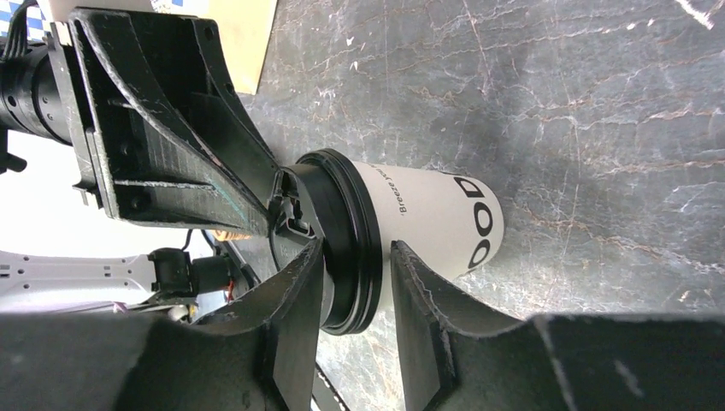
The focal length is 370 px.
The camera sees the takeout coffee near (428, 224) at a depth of 6.9 inches.
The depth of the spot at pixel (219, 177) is 7.1 inches.
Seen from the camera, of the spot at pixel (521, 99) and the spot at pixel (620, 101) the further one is the spot at pixel (521, 99).
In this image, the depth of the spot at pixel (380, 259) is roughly 5.9 inches.
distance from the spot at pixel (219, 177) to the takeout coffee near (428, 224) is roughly 4.1 inches
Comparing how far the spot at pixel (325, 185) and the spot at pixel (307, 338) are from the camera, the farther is the spot at pixel (325, 185).
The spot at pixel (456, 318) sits 2.9 inches from the camera.
